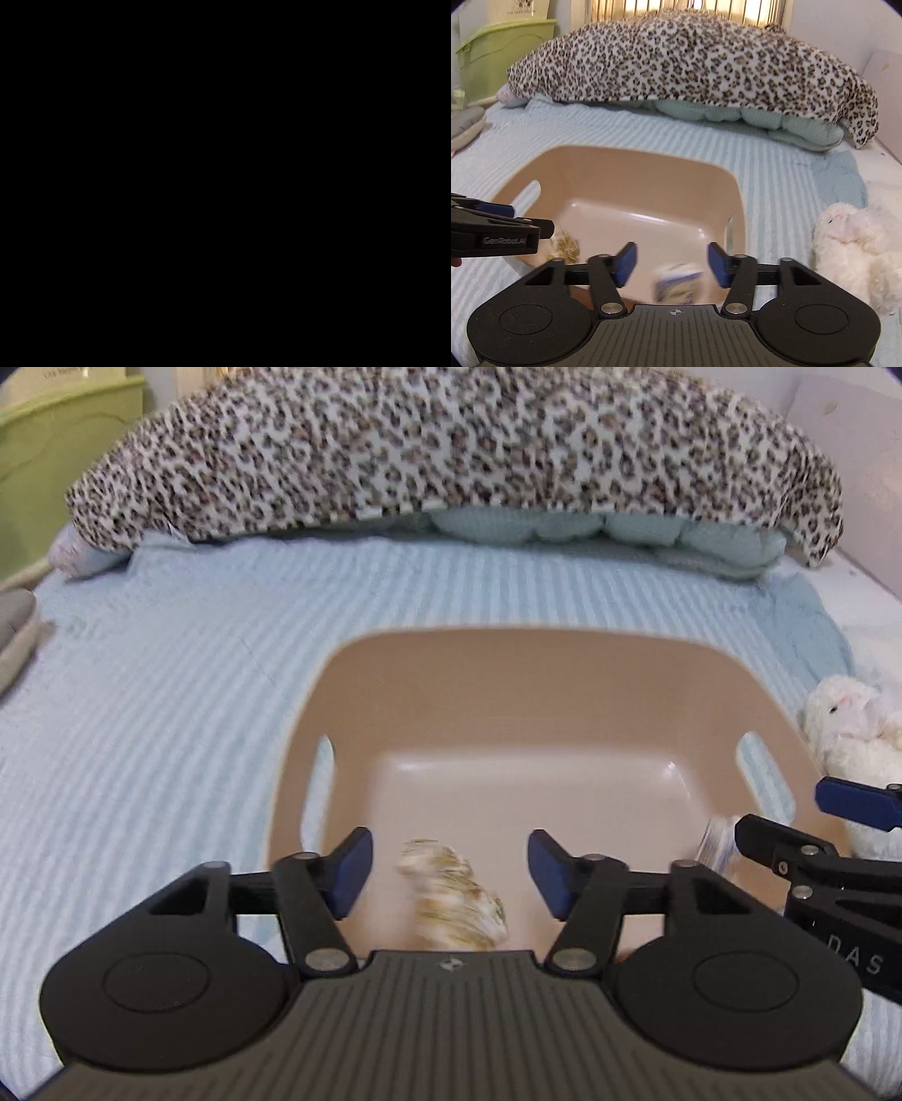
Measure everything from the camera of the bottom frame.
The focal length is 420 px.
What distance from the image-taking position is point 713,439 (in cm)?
44.5

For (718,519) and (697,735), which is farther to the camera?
(718,519)

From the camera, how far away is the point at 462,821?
30.1 centimetres

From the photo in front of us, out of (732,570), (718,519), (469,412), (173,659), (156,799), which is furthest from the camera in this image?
(732,570)

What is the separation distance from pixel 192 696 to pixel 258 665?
7.7 centimetres

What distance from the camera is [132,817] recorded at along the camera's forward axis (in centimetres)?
27.2

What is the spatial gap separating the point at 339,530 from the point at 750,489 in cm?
69.4

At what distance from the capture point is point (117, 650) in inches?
16.43

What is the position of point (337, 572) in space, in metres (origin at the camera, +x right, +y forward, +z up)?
(-0.163, 0.556, 0.232)

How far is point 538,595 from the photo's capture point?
1.755 feet

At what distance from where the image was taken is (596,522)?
643 millimetres

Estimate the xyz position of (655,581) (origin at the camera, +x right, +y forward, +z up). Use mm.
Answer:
(325, 587, 244)

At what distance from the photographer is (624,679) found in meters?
0.296

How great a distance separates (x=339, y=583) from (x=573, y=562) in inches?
14.27

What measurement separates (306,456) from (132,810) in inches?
21.99

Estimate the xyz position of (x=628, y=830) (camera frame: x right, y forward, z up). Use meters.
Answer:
(0.133, 0.293, -0.072)

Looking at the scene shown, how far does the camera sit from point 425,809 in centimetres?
30.8

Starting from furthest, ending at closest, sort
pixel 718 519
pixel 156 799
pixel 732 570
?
pixel 732 570 → pixel 718 519 → pixel 156 799

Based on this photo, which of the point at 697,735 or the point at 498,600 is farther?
the point at 498,600

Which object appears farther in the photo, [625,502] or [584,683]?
[625,502]

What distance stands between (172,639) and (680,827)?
58.6 cm

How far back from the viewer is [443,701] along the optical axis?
12.10 inches

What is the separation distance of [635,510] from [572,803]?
1.678 ft
